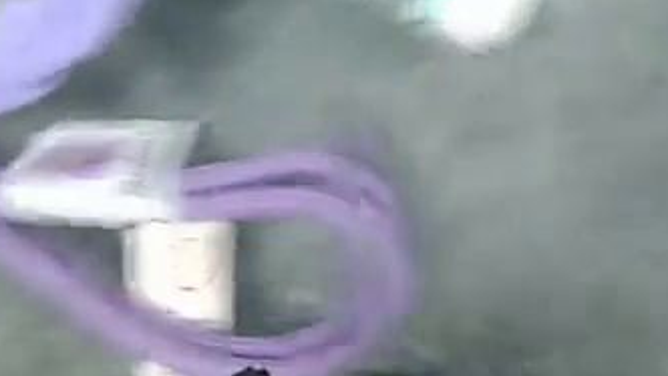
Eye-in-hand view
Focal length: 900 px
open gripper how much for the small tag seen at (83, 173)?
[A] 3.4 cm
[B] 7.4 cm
A

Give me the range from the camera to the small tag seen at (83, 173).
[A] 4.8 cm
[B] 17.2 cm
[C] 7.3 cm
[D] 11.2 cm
B

